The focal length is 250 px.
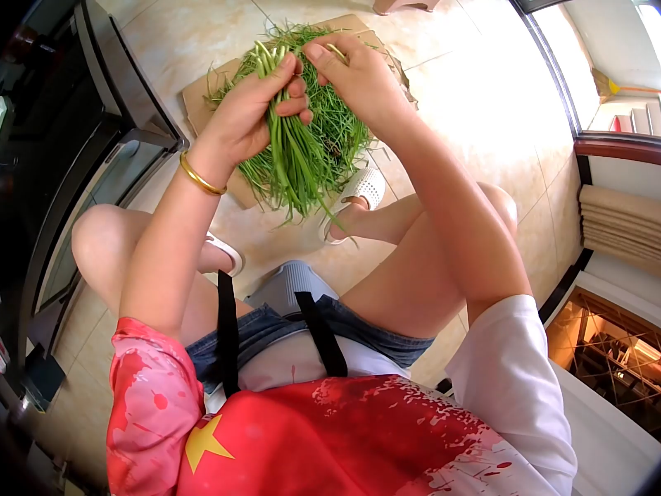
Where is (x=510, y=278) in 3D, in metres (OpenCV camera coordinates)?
(0.187, 0.034, 0.214)

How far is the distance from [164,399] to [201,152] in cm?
23.1

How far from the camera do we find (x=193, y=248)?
23.7 cm

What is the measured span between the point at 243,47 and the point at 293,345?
764mm

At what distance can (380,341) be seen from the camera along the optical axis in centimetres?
38.0

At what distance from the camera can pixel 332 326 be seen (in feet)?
1.275

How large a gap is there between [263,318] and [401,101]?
384 millimetres

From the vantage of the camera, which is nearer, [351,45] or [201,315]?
[351,45]

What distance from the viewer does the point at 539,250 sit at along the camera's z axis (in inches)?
37.93

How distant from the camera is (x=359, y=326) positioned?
1.291ft

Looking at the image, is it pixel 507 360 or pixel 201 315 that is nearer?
pixel 507 360

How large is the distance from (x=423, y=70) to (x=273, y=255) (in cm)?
77.3

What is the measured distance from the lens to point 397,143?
20.7cm

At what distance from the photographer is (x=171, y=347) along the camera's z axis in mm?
209

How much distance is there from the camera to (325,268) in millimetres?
740

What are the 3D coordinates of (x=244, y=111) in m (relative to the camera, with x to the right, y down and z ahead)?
(-0.081, -0.124, 0.200)

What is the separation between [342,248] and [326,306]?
0.950 ft

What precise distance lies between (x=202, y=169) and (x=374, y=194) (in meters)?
0.524

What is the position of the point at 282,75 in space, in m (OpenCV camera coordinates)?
(-0.047, -0.159, 0.193)

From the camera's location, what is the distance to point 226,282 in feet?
1.349
